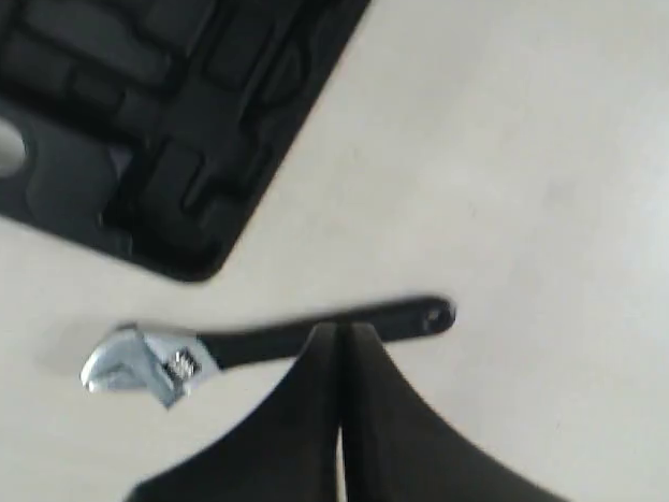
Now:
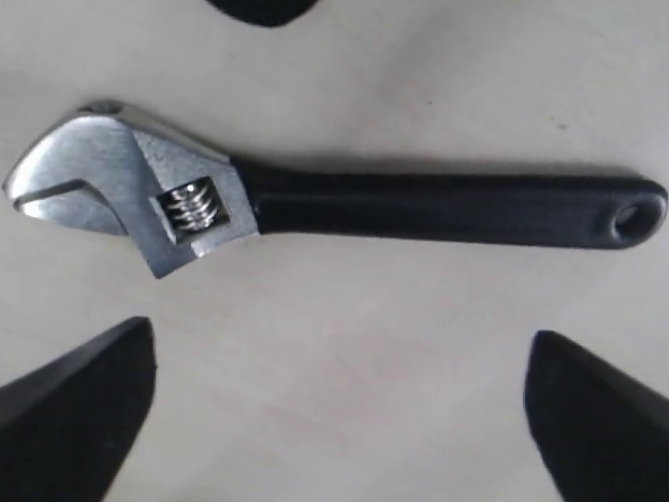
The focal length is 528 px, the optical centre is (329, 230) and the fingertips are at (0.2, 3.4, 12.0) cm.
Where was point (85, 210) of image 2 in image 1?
[123, 379]
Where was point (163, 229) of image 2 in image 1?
[166, 382]
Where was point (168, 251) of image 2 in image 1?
[169, 393]
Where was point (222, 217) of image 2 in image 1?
[197, 368]
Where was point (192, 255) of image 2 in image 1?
[184, 392]
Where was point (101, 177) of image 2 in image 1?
[130, 360]
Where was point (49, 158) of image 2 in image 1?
[102, 356]
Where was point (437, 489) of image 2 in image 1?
out of view
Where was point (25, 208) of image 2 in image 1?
[90, 384]
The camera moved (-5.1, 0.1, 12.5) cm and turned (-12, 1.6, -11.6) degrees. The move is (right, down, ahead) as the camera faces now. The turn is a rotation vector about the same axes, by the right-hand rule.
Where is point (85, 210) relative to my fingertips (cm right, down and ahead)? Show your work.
Match in image 1: (123, 379)
Lens distortion: small, but there's too little parallax to triangulate reliably
Estimated depth ≈ 14.1 cm
Right of the camera = (x − centre x) × depth / focal length = (85 − 329) × 14.1 / 528 = -6.5 cm
Down from the camera = (y − centre y) × depth / focal length = (210 − 230) × 14.1 / 528 = -0.5 cm
Offset = (right, down, depth) − fingertips = (-6.5, -0.5, 14.1) − (0.2, 3.4, 12.0) = (-6.7, -3.9, 2.1) cm
Between the fingers? no
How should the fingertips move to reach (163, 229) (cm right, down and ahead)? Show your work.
Match in image 1: (166, 382)
Lens distortion: small, but there's too little parallax to triangulate reliably
Estimated depth ≈ 14.5 cm
Right of the camera = (x − centre x) × depth / focal length = (163 − 329) × 14.5 / 528 = -4.6 cm
Down from the camera = (y − centre y) × depth / focal length = (229 − 230) × 14.5 / 528 = 0.0 cm
Offset = (right, down, depth) − fingertips = (-4.6, 0.0, 14.5) − (0.2, 3.4, 12.0) = (-4.8, -3.4, 2.5) cm
Between the fingers? no
